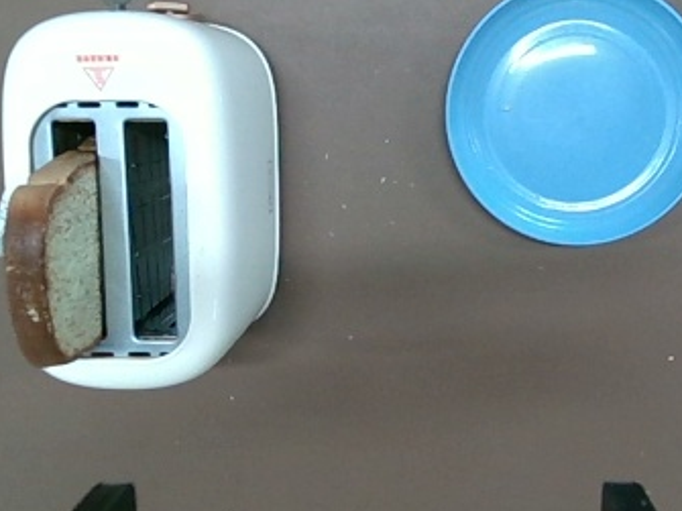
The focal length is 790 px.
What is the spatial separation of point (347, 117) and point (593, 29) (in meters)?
0.196

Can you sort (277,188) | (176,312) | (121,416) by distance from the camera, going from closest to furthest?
(176,312) → (277,188) → (121,416)

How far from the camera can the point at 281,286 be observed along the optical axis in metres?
0.633

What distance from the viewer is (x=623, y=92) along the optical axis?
0.567 meters

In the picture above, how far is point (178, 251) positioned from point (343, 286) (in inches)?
7.54

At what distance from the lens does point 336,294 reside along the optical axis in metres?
0.630

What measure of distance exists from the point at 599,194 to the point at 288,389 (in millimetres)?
291

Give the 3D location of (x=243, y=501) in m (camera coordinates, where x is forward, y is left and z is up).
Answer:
(0.673, 0.078, -0.201)

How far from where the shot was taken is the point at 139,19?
1.470ft

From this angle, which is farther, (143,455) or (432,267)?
(143,455)

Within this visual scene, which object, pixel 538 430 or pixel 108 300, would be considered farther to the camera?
pixel 538 430

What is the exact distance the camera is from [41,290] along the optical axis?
0.406 meters

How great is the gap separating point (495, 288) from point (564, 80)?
0.555ft

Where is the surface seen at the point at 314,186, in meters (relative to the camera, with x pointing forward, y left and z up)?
(0.614, 0.019, 0.054)

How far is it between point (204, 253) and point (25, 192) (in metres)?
0.101

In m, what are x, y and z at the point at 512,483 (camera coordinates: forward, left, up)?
(0.647, -0.141, -0.186)

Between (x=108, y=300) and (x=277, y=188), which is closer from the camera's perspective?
(x=108, y=300)

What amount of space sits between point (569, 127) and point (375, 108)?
0.484ft

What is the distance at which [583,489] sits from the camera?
0.642m

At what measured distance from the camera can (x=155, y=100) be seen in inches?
17.71

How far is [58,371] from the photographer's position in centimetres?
48.4

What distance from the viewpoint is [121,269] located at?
474mm

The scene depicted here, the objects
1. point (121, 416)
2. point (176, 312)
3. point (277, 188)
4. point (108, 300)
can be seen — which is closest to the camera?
point (108, 300)
